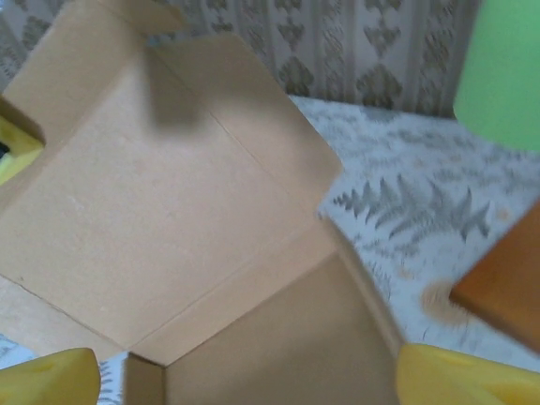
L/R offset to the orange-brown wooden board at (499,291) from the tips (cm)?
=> 20.4 cm right
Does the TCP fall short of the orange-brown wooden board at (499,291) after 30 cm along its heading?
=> no
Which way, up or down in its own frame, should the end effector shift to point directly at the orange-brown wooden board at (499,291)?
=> down
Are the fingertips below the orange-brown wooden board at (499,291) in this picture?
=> yes
